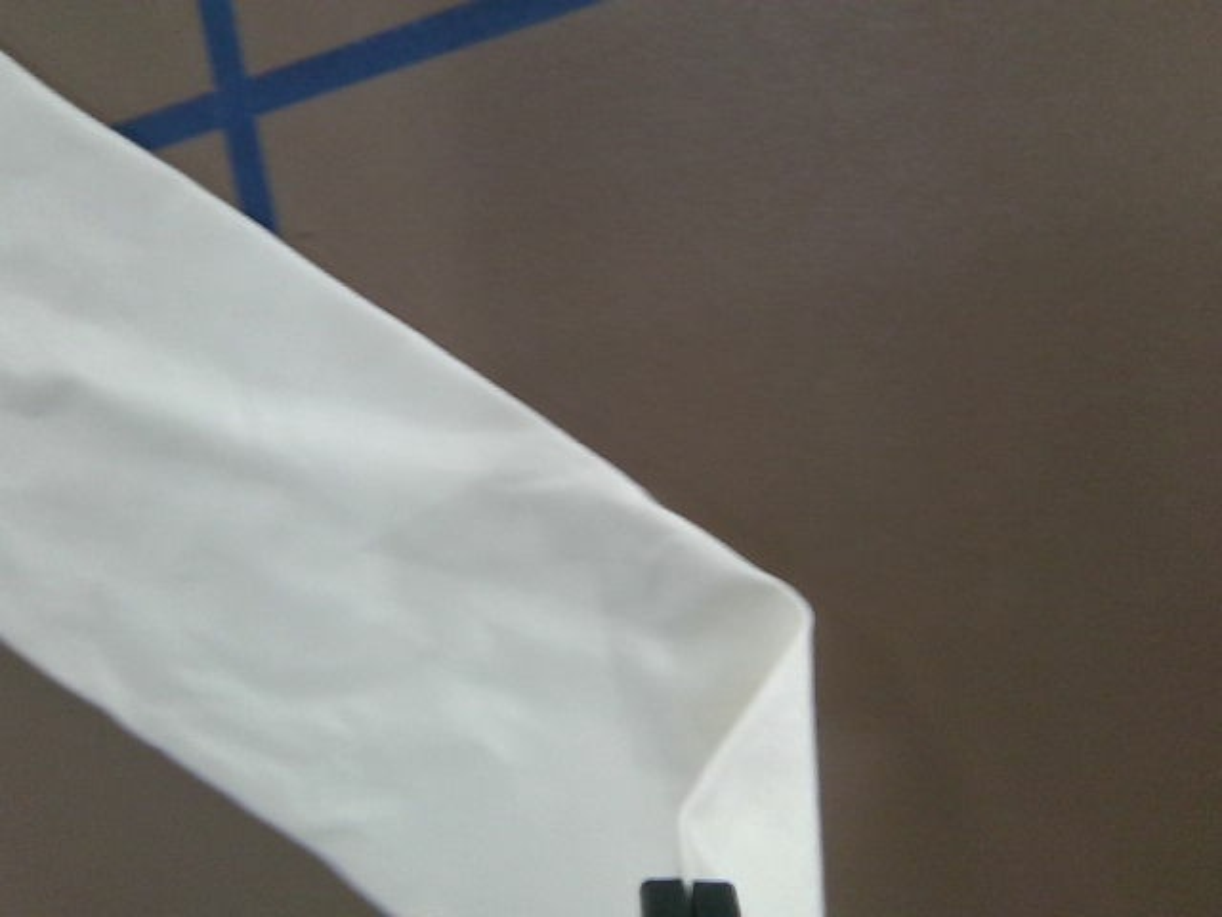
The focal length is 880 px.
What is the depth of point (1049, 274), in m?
0.185
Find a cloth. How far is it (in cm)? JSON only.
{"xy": [316, 558], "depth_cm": 22.2}
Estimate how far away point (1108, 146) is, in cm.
18.1
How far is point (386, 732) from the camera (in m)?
0.218
